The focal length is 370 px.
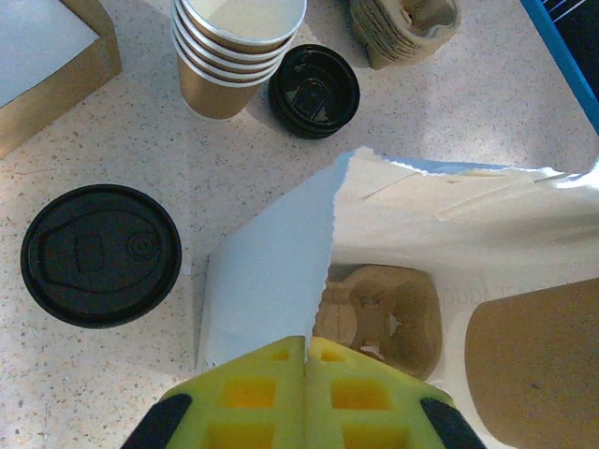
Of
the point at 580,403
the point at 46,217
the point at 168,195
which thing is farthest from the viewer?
the point at 168,195

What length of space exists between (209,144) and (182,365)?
0.665 ft

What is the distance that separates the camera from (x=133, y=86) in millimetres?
339

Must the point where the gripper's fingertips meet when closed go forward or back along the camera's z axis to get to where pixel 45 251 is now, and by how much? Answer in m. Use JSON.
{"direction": "forward", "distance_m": 0.108}

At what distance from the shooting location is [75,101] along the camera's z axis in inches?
12.34

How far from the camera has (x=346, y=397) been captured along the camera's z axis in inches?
2.81

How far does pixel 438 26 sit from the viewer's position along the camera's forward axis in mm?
386

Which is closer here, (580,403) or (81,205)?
(580,403)

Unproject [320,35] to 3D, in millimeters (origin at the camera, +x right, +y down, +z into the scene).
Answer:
(25, -223, 427)

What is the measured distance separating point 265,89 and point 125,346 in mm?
280

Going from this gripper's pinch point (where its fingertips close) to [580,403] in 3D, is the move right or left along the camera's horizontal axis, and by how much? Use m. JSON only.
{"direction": "right", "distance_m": 0.104}

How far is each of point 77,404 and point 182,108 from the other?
268mm

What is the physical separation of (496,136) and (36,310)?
554mm

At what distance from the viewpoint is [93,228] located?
21.2 cm

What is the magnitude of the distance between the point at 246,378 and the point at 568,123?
671 millimetres

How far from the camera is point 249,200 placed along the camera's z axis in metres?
0.36

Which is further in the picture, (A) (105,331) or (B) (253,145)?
(B) (253,145)

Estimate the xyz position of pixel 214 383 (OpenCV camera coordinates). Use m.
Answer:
(-0.016, 0.030, 0.068)

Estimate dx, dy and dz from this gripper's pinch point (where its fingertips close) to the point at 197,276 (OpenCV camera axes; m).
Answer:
(-0.093, 0.013, 0.233)

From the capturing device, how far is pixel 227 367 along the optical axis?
0.07 m

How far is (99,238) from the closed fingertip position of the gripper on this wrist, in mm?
169

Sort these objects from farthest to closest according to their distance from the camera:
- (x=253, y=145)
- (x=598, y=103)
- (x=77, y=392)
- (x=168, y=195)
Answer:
(x=598, y=103) > (x=253, y=145) > (x=168, y=195) > (x=77, y=392)

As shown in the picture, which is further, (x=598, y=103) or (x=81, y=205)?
(x=598, y=103)

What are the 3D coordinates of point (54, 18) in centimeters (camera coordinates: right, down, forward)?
(-21.0, -17.6, 30.9)

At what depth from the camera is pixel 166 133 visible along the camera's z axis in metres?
0.34

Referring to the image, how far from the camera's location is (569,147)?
0.55m

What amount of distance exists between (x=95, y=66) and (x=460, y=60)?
1.477 ft
